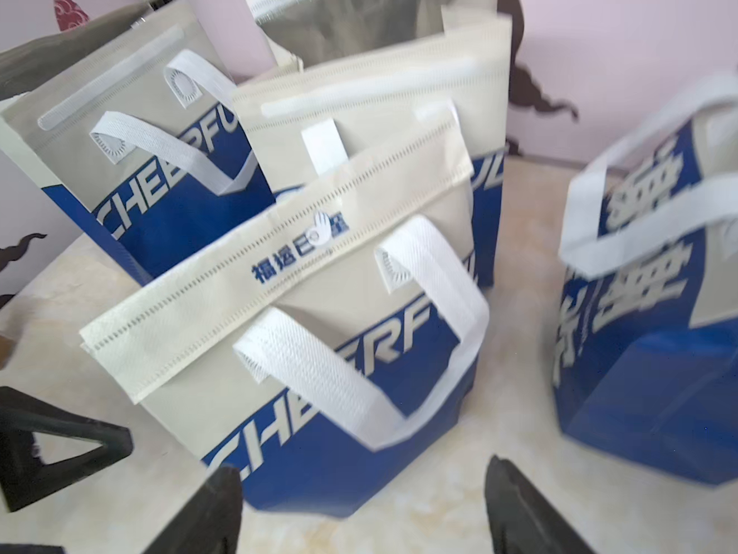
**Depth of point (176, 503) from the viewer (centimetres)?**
Close to 37 centimetres.

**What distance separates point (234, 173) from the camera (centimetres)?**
Depth: 41 centimetres.

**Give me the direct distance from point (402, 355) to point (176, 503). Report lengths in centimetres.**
They're about 30 centimetres apart.

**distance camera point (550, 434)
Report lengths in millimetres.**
Estimated at 344 millimetres.

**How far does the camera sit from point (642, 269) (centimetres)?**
Somewhere near 25 centimetres.

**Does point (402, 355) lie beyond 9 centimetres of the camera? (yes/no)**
Yes

